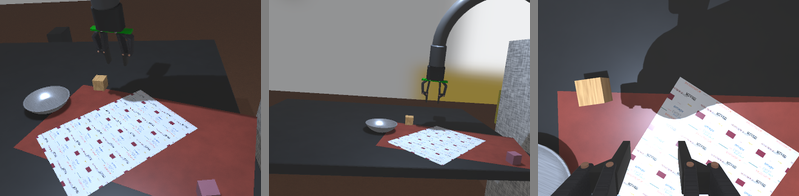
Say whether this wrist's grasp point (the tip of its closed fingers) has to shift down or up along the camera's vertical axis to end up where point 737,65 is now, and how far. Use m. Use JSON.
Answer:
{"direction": "up", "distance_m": 0.088}

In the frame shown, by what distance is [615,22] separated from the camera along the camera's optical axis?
24.0cm

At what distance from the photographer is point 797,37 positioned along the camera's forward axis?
9.48 inches

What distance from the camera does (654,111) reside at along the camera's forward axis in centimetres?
25.0

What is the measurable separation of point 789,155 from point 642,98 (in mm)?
232

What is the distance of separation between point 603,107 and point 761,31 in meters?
0.247

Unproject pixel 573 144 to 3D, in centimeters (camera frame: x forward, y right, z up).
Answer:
(25.4, -14.1, -6.7)

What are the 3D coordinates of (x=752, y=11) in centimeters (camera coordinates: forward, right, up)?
(23.8, 11.5, 11.9)

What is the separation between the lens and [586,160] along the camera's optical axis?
256mm

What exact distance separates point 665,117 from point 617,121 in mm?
70

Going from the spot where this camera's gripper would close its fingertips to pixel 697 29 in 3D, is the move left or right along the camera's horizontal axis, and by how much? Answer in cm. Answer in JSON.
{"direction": "right", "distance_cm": 5.2}

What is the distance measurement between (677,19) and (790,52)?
0.165m

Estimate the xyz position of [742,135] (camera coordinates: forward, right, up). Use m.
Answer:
(0.252, 0.108, -0.054)

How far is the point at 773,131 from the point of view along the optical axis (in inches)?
9.91

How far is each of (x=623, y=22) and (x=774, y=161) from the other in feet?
0.971

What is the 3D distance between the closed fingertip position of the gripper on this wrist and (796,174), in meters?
0.243

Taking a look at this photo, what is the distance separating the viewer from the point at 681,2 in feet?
0.778

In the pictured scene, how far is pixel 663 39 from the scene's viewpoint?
0.792 ft

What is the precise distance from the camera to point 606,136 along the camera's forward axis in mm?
253

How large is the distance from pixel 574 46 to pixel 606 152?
159mm

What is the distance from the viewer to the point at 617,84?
247mm

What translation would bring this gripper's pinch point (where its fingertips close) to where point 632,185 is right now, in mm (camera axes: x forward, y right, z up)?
(118, -43, -89)
